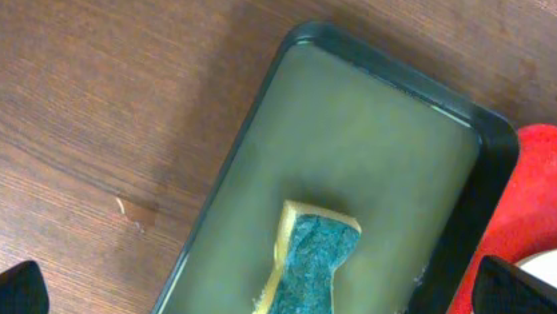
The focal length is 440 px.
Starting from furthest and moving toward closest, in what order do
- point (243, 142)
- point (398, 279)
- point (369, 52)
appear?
point (398, 279) → point (243, 142) → point (369, 52)

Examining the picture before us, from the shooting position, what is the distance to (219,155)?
320 mm

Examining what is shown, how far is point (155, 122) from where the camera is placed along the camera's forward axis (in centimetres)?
31.1

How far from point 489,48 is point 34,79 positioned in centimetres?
34.6

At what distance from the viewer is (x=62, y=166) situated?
0.996ft

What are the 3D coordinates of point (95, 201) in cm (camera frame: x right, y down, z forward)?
(-13.2, 3.1, 30.9)

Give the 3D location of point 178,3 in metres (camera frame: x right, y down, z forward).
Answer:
(-0.073, -0.112, 0.306)

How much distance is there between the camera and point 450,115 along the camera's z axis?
0.338m

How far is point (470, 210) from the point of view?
33.0 centimetres

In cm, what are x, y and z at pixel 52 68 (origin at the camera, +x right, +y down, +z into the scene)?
(-16.0, -6.2, 29.7)

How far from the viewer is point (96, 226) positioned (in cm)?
31.1

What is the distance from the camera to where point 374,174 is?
0.336m

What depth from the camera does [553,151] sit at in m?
0.356

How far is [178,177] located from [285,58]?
0.385ft

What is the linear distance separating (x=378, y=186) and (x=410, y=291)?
87mm

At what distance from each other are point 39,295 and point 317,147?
25.1 centimetres

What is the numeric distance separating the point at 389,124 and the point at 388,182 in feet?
0.145

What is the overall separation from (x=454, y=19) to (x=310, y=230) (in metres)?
0.201

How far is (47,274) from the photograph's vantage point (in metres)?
0.308

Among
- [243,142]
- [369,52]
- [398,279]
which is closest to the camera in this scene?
[369,52]

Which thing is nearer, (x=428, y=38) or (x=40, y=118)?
(x=40, y=118)

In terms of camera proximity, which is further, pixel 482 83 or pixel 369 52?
pixel 482 83

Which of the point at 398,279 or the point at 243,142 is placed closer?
the point at 243,142
